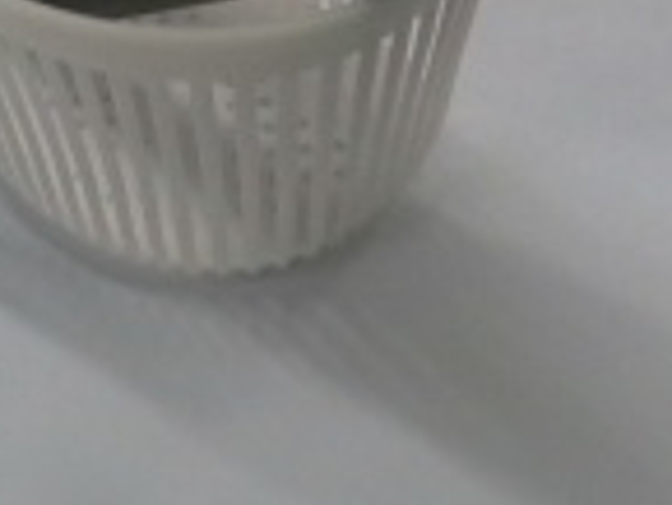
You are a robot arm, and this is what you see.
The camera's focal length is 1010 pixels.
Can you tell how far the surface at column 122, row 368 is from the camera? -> ~22.9 cm.
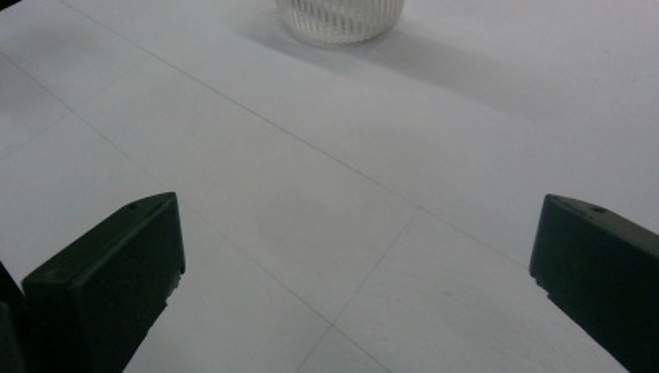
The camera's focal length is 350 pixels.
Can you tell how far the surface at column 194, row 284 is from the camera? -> ~21.8 cm.
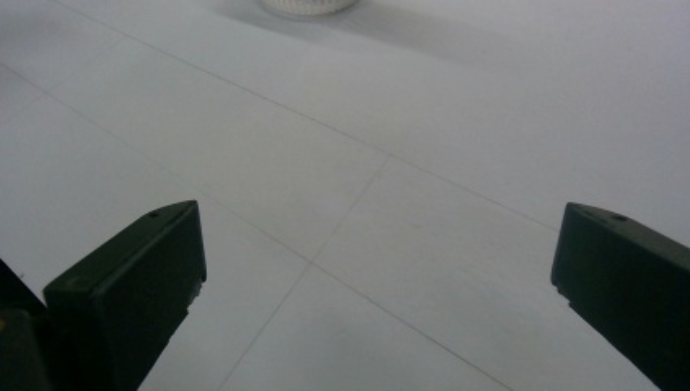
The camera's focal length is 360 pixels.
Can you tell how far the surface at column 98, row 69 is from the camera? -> ~32.8 cm.
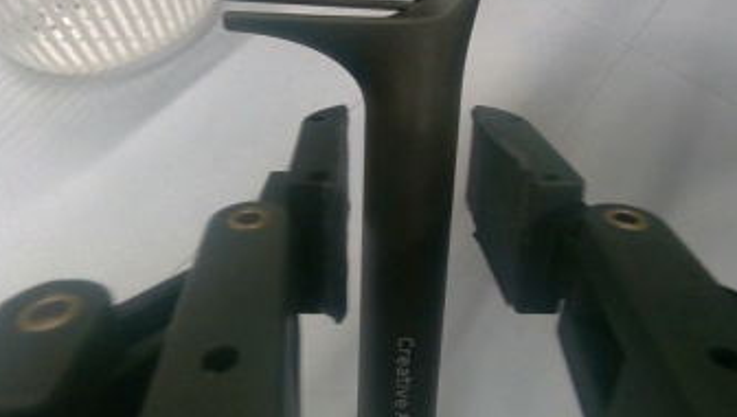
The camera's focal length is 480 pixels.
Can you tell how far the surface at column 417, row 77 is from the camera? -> ~9.3 cm.
